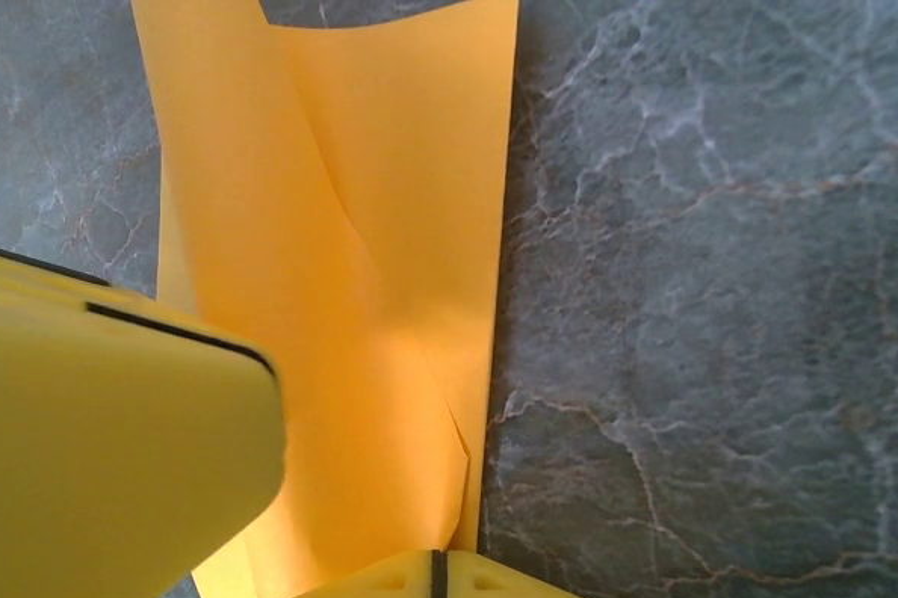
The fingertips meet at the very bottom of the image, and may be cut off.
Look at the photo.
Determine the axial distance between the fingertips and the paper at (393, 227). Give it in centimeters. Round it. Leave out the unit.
2
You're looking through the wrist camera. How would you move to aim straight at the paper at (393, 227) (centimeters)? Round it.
left: 1 / up: 5
